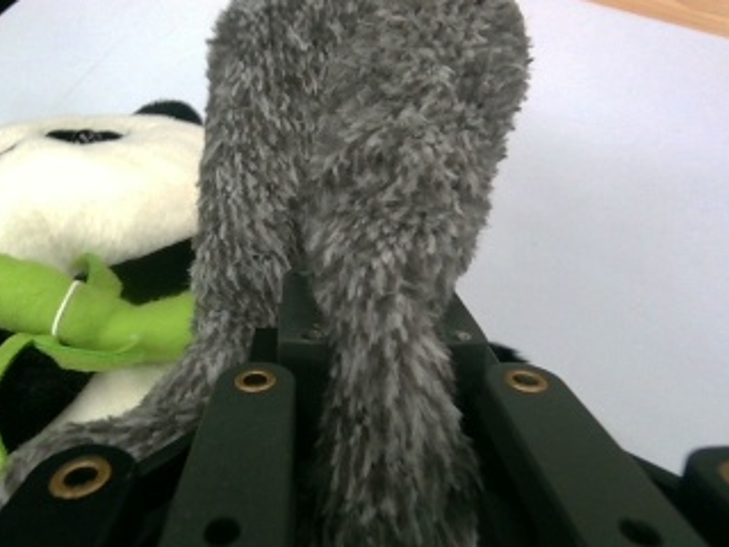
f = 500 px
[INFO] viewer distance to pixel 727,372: 0.19 m
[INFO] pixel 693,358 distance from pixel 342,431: 0.17 m
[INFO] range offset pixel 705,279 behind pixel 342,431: 0.13 m
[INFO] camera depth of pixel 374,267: 0.08 m
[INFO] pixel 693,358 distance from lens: 0.19 m
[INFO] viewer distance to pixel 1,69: 0.37 m
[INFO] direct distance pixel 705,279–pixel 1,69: 0.48 m
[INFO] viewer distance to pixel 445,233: 0.09 m
